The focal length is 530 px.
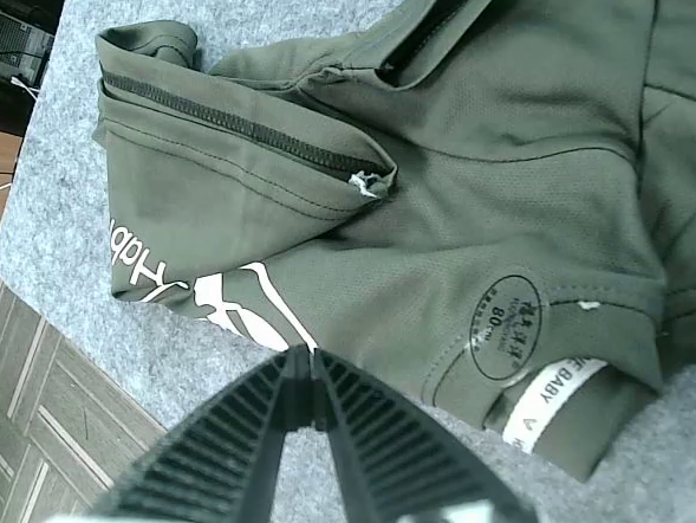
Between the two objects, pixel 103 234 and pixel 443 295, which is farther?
pixel 103 234

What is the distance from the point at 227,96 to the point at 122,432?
1211 mm

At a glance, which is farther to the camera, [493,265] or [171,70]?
[171,70]

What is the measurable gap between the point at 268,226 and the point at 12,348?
154.7 cm

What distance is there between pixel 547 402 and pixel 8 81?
4.943ft

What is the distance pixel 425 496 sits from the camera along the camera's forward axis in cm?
8.2

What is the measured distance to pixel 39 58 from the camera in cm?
133.0

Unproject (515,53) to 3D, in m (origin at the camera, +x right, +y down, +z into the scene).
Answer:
(0.058, -0.071, 0.186)

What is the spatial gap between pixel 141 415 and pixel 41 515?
471 mm

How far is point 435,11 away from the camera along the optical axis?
0.192m

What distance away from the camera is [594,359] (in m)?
0.145

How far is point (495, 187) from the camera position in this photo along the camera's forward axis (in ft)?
0.620

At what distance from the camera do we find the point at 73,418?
1.315 metres

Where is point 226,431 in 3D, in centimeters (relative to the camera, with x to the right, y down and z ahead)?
(-2.3, 3.1, 9.8)

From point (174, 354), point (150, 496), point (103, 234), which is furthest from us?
point (103, 234)

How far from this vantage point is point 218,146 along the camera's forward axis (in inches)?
8.62

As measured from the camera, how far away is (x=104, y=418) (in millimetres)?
1259

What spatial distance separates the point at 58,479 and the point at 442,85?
1499 mm

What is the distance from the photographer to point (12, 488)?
1428 millimetres

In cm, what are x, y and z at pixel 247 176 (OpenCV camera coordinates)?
(-4.0, -3.4, 21.3)

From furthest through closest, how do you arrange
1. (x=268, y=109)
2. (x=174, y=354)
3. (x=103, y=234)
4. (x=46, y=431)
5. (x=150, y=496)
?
(x=46, y=431) > (x=103, y=234) > (x=174, y=354) > (x=268, y=109) > (x=150, y=496)

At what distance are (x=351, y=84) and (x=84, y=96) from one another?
192 millimetres

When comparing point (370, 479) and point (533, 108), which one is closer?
point (370, 479)
